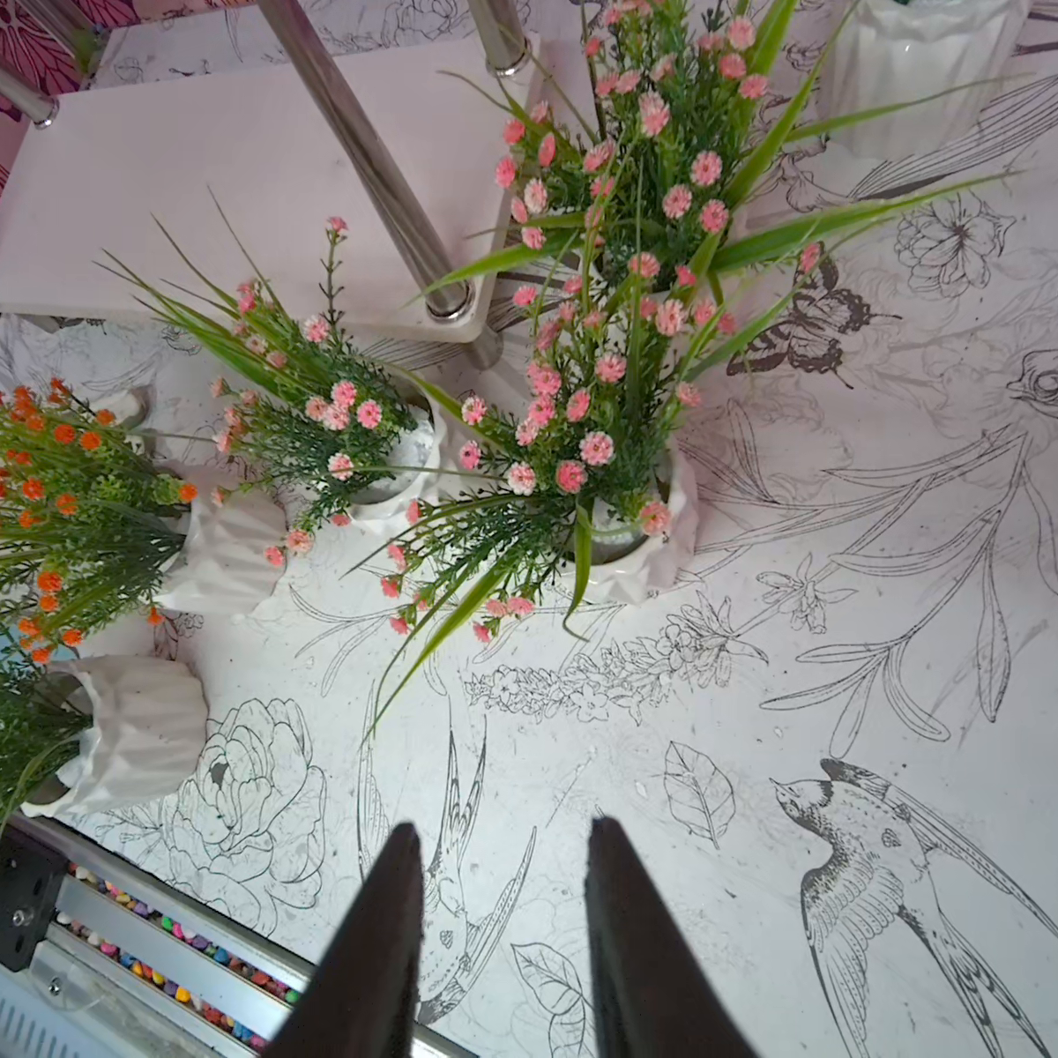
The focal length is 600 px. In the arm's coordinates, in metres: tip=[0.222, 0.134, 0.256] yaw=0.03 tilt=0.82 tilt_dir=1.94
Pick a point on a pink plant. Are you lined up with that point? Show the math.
Pink plant: pixel (572, 475)
Spot straight below the gripper: (660, 757)
Gap right in the picture ≈ -0.009 m
Gap up in the picture ≈ 0.095 m
Picture right, in the arm's axes = (cos(yaw), sin(yaw)) = (cos(0.03), sin(0.03)) = (1.000, 0.030)
Picture up, in the arm's axes = (-sin(yaw), cos(yaw)) = (-0.030, 1.000)
Move = gap right × picture right + gap up × picture up = -0.009 × (1.000, 0.030) + 0.095 × (-0.030, 1.000) = (-0.012, 0.095) m
New position = tip + move = (0.222, 0.134) + (-0.012, 0.095) = (0.210, 0.229) m
Distance to move = √((-0.012)² + 0.095²) = 0.096 m
Lined up (within 0.02 m)? 0.096 ≥ 0.02, so no
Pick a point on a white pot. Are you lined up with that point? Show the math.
White pot: pixel (143, 743)
Spot straight below the gripper: (660, 757)
Gap right in the picture ≈ -0.309 m
Gap up in the picture ≈ 0.001 m
Picture right, in the arm's axes = (cos(yaw), sin(yaw)) = (cos(0.03), sin(0.03)) = (1.000, 0.030)
Picture up, in the arm's axes = (-sin(yaw), cos(yaw)) = (-0.030, 1.000)
Move = gap right × picture right + gap up × picture up = -0.309 × (1.000, 0.030) + 0.001 × (-0.030, 1.000) = (-0.309, -0.008) m
New position = tip + move = (0.222, 0.134) + (-0.309, -0.008) = (-0.087, 0.126) m
Distance to move = √((-0.309)² + (-0.008)²) = 0.309 m
Lined up (within 0.02 m)? 0.309 ≥ 0.02, so no
